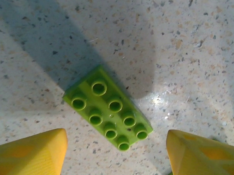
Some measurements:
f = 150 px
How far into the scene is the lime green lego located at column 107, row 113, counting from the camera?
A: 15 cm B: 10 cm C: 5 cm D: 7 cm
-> B: 10 cm
